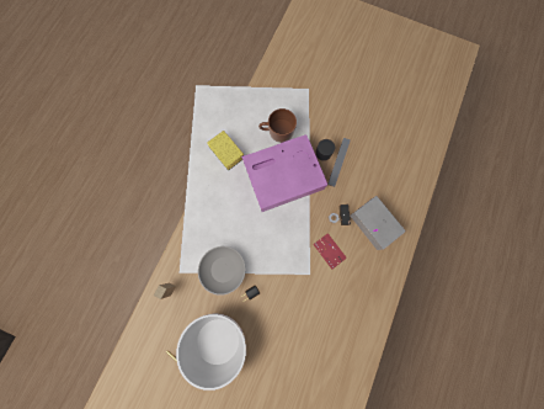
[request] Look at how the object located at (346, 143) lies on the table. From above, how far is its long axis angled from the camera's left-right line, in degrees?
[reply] 70°
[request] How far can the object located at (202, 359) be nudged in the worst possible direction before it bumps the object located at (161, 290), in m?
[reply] 0.092 meters
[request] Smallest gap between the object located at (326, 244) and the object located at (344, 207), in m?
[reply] 0.042 meters
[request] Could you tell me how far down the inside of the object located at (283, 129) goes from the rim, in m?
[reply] 0.063 meters
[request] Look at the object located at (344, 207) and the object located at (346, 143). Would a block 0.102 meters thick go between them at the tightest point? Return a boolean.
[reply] false
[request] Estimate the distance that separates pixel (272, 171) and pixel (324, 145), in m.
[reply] 0.168 meters
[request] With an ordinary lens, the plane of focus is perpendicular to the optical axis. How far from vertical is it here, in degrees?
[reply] 80°
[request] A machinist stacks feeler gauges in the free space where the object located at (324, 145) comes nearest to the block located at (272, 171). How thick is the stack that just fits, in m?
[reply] 0.017 meters
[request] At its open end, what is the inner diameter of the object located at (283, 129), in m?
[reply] 0.077 meters
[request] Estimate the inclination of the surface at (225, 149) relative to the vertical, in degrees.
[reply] 90°
